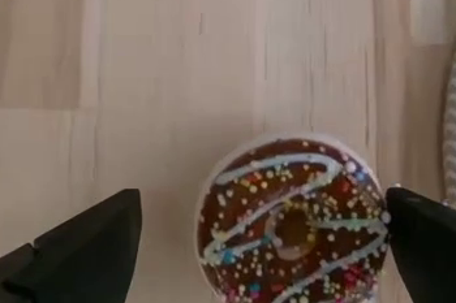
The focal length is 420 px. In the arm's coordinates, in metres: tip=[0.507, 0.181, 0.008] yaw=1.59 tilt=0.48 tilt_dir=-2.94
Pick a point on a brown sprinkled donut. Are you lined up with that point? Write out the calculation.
Brown sprinkled donut: at (289, 228)
Spot straight below the gripper: (270, 205)
Offset right in the image ≈ 0.005 m
Offset up in the image ≈ -0.004 m
Image right, in the arm's axes = (cos(yaw), sin(yaw)) = (cos(1.59), sin(1.59)) = (-0.019, 1.000)
Image up, in the arm's axes = (-sin(yaw), cos(yaw)) = (-1.000, -0.019)
Move = offset right * image right + offset up * image up = 0.005 * (-0.019, 1.000) + (-0.004) * (-1.000, -0.019) = (0.004, 0.005) m
New position = tip + move = (0.507, 0.181) + (0.004, 0.005) = (0.511, 0.186) m
Distance to move = sqrt(0.004^2 + 0.005^2) = 0.006 m
Lined up (within 0.02 m)? 0.006 < 0.02, so yes
